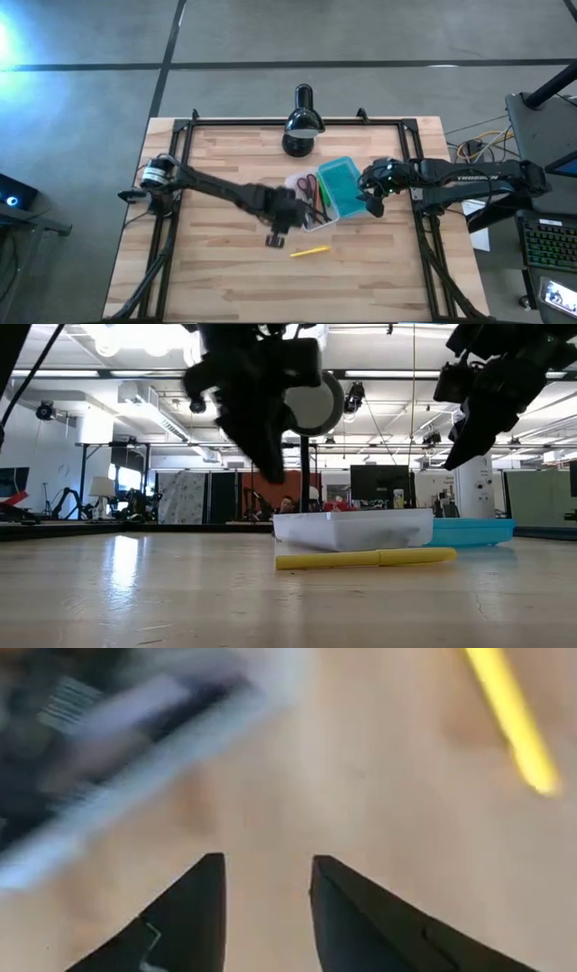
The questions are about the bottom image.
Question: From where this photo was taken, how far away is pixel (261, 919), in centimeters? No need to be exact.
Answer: About 20 cm.

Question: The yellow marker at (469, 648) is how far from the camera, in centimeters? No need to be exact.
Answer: It's about 20 cm away.

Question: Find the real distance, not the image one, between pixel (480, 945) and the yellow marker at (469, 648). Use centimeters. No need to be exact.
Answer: roughly 16 cm

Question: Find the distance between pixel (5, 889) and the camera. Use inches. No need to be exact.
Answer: The camera is 8 in from pixel (5, 889).

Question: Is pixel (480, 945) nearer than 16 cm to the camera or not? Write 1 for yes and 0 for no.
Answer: 1

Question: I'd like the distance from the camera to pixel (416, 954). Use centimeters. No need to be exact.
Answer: Depth: 7 cm.

